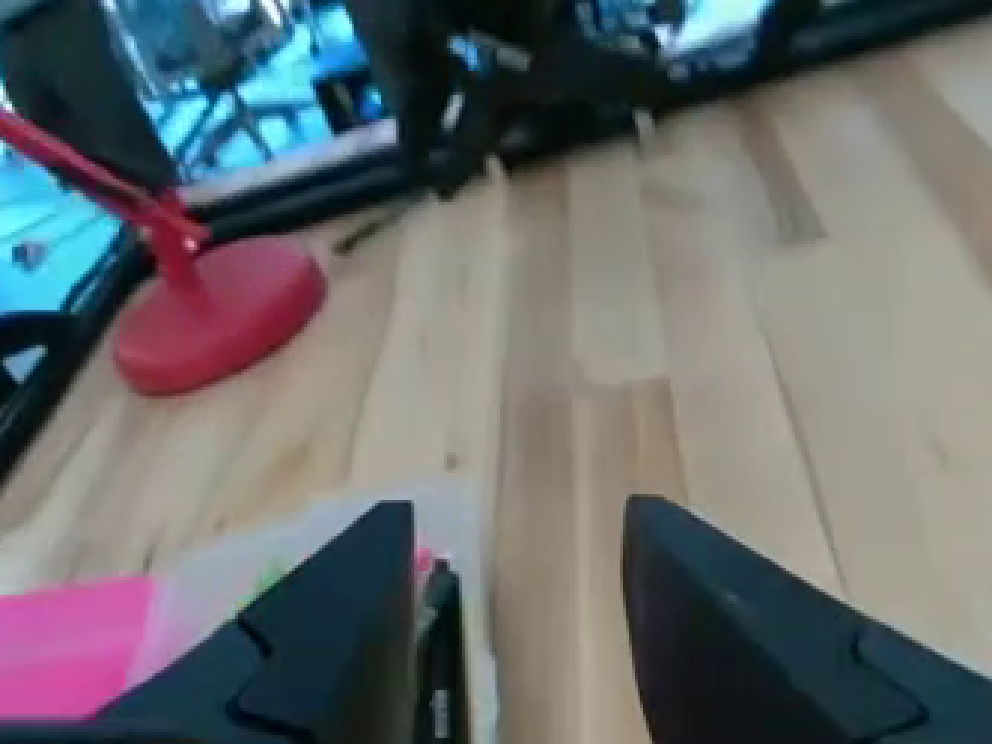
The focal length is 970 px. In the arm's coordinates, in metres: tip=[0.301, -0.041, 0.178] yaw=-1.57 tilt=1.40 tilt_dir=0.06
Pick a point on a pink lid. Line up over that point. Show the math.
Pink lid: pixel (13, 644)
Going straight down, the gripper lands: below the image
Error right in the image ≈ -0.262 m
Error up in the image ≈ 0.217 m
Image right, in the arm's axes = (cos(yaw), sin(yaw)) = (cos(-1.57), sin(-1.57)) = (0.001, -1.000)
Image up, in the arm's axes = (-sin(yaw), cos(yaw)) = (1.000, 0.001)
Move = error right * image right + error up * image up = -0.262 * (0.001, -1.000) + 0.217 * (1.000, 0.001) = (0.217, 0.262) m
Target = tip + move = (0.301, -0.041) + (0.217, 0.262) = (0.518, 0.221) m
Length of the move = sqrt(0.217^2 + 0.262^2) = 0.340 m
Lined up before the move (within 0.02 m)? 0.340 >= 0.02, so no
